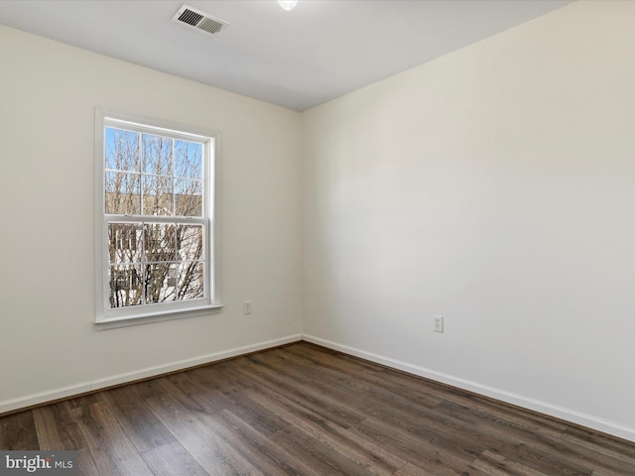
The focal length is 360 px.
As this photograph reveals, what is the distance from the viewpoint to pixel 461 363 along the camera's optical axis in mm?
2852

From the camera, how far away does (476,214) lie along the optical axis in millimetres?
2771

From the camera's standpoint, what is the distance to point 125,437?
7.05 feet

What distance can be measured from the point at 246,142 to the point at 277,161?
0.43m

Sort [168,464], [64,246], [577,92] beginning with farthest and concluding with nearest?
[64,246], [577,92], [168,464]

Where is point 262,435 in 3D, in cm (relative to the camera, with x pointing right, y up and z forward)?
(-33, -119, 218)

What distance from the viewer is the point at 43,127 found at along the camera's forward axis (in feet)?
8.62

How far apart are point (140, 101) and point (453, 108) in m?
2.60

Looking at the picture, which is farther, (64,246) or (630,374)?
(64,246)

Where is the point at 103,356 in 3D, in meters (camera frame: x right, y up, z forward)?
(-1.69, -0.94, 2.87)

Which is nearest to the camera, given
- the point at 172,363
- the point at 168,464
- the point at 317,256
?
the point at 168,464

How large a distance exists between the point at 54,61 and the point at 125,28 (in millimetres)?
645

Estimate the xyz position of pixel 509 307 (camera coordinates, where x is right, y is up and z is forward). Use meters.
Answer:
(1.37, -0.50, 2.59)

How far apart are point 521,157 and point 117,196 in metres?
3.14

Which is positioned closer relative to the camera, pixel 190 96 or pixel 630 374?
pixel 630 374

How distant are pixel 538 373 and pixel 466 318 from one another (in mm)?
572

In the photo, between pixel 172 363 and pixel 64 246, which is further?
pixel 172 363

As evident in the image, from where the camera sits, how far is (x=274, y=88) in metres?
3.57

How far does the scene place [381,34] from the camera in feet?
8.57

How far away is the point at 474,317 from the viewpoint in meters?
2.78

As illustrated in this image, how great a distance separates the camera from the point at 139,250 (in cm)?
314

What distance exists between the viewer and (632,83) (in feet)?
6.88

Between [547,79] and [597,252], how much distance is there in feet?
3.83
